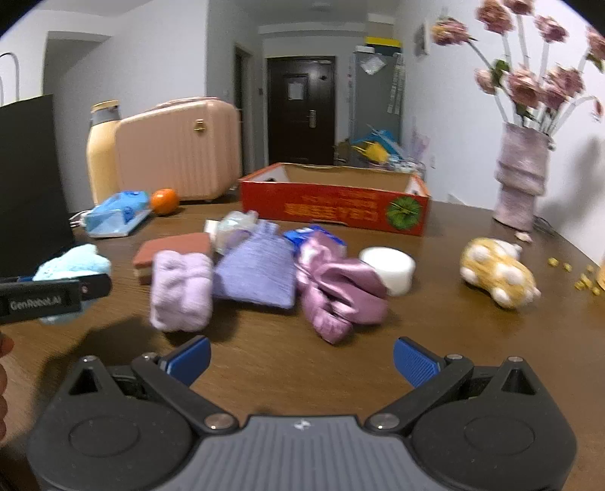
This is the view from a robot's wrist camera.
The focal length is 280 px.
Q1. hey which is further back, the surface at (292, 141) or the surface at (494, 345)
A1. The surface at (292, 141)

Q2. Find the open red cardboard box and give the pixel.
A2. (337, 206)

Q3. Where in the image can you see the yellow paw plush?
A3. (499, 274)

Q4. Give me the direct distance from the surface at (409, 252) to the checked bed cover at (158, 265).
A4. Checked bed cover not found

